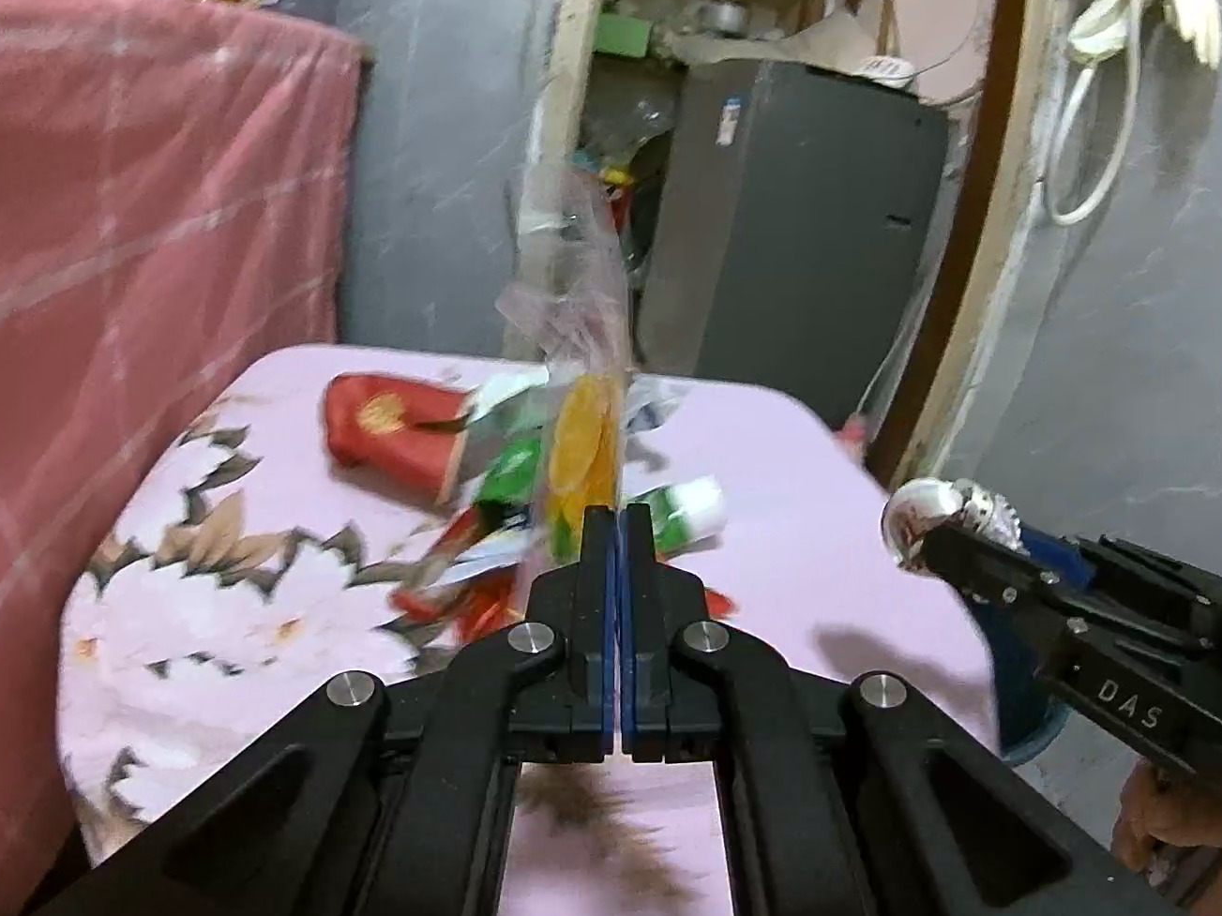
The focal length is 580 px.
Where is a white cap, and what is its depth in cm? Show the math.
Position in the image: (701, 498)
Endpoints: (691, 480), (712, 534)
Span in pixels = sqrt((712 - 691)^2 + (534 - 480)^2) = 58 px
Actual span: about 3.0 cm
Distance from the camera = focal length * actual span / span in pixels = 580 * 3.0 / 58 = 30.0 cm
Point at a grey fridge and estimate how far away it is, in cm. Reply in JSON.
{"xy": [800, 189], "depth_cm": 105.3}
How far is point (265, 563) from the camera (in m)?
0.217
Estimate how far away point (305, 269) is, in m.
0.487
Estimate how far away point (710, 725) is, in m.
0.065
